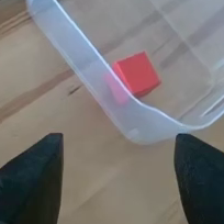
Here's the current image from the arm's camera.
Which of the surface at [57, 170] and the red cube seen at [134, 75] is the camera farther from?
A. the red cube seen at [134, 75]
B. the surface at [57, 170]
A. the red cube seen at [134, 75]
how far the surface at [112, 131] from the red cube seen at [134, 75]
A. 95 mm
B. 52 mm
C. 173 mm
B. 52 mm
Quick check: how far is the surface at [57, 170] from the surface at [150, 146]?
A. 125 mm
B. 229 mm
B. 229 mm
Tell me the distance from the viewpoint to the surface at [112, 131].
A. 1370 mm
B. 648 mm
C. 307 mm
C. 307 mm
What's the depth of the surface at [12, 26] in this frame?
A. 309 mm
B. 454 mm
A. 309 mm
